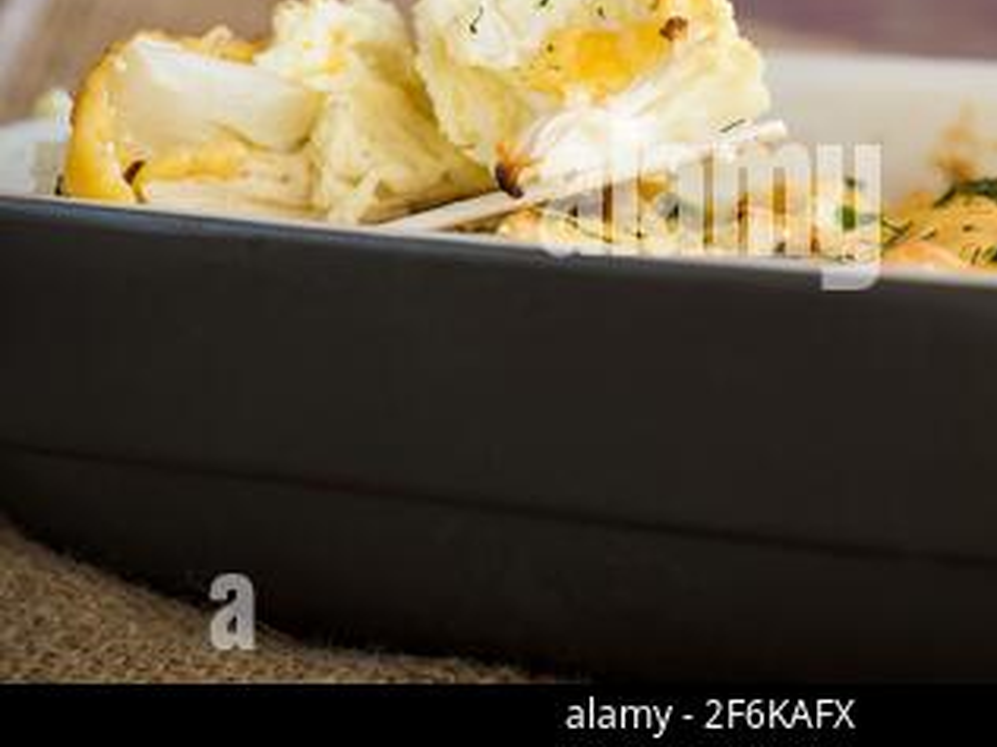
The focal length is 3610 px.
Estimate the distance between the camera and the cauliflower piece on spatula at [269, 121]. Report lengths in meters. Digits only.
0.590
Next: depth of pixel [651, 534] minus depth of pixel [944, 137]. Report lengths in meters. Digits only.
-0.147
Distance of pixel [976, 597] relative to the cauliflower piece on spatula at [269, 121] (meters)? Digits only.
0.153
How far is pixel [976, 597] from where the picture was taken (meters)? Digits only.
0.509
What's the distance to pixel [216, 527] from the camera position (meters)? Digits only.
0.555
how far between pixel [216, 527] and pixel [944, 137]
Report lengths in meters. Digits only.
0.176
